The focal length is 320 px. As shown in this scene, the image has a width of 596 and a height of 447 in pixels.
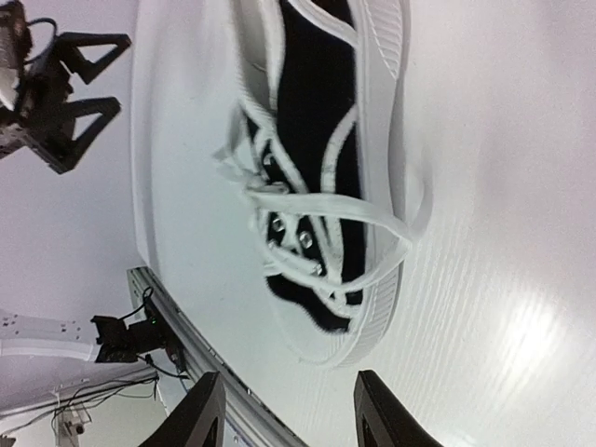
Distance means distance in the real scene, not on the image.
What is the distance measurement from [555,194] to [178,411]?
16.0 centimetres

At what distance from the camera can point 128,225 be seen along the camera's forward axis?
67.0 cm

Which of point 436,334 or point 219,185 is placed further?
point 219,185

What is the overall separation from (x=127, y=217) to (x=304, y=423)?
1.911 feet

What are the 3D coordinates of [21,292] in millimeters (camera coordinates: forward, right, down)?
(521, -594, 152)

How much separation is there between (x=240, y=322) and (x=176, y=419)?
0.942 feet

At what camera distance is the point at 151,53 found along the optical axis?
466 mm

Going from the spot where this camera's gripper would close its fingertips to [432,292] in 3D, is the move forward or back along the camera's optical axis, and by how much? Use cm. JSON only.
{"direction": "forward", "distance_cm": 7.0}

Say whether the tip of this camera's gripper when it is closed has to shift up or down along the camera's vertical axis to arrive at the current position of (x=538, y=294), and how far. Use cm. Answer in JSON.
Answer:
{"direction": "up", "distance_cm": 1.9}

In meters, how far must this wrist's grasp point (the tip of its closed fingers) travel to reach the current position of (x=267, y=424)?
0.316

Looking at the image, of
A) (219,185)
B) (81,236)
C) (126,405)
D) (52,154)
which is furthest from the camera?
(126,405)

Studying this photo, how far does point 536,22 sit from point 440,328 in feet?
0.542

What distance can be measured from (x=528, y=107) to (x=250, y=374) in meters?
0.370

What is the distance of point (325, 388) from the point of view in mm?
249

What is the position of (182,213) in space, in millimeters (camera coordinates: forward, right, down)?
(424, -149, -14)

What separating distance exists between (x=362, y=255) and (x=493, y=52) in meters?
0.120

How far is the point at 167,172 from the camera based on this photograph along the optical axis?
0.453 meters

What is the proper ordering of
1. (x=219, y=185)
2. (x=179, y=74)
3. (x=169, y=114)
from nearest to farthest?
(x=219, y=185) < (x=179, y=74) < (x=169, y=114)

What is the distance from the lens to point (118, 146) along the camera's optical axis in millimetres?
607

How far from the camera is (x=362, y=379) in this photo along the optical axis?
85 millimetres

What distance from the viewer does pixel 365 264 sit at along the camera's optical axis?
0.156m

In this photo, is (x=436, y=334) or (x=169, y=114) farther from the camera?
(x=169, y=114)

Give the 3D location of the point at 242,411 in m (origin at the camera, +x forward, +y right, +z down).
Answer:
(0.374, -0.065, 0.249)

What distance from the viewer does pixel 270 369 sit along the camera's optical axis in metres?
0.313

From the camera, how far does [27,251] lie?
0.518 m

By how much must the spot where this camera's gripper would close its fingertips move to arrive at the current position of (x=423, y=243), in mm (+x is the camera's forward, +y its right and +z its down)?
(71, 72, -41)
